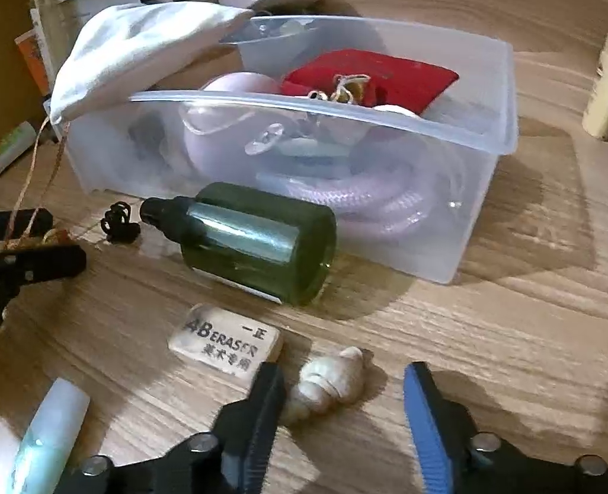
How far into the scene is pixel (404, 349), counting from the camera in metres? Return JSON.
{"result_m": 0.130}

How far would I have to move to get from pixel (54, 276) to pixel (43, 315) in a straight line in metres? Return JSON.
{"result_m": 0.023}

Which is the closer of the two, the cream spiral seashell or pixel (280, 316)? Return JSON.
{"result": "cream spiral seashell"}

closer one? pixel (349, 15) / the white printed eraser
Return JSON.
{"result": "white printed eraser"}

